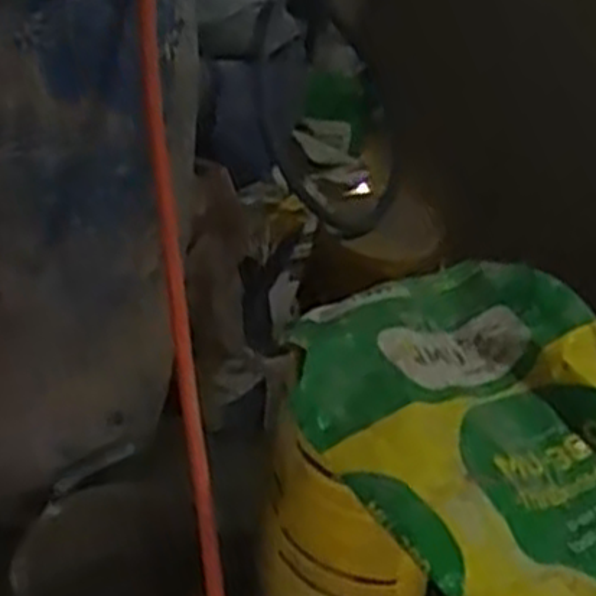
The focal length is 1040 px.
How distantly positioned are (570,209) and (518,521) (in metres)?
0.74

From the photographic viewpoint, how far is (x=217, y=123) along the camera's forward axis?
5.225ft

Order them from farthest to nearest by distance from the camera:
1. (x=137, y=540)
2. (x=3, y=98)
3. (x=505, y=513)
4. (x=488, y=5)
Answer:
(x=488, y=5)
(x=137, y=540)
(x=3, y=98)
(x=505, y=513)

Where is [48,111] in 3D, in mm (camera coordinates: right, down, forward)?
(-266, -199, 1087)

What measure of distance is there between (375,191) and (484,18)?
14.25 inches

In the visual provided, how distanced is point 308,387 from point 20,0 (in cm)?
49.6

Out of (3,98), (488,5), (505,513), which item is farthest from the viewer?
(488,5)

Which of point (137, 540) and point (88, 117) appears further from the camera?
point (137, 540)

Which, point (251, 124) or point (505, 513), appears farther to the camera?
point (251, 124)

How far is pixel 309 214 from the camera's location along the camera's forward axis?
1.72m

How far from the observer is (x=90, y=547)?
4.963 feet

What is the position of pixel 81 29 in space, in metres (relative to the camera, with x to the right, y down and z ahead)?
(-0.236, -0.293, 1.110)

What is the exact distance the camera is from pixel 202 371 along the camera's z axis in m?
1.81

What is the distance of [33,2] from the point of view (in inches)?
41.82

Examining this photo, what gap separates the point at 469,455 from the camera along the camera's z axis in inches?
39.98

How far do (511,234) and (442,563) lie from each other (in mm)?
839

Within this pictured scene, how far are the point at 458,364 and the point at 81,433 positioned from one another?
2.121 feet

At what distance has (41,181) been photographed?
121.3cm

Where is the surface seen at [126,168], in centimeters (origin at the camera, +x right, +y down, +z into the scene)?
(-20.5, -15.5, 122.4)

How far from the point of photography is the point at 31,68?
110.6cm

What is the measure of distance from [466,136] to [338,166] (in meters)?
0.22

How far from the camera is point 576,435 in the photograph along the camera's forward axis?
1085mm

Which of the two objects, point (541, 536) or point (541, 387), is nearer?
point (541, 536)
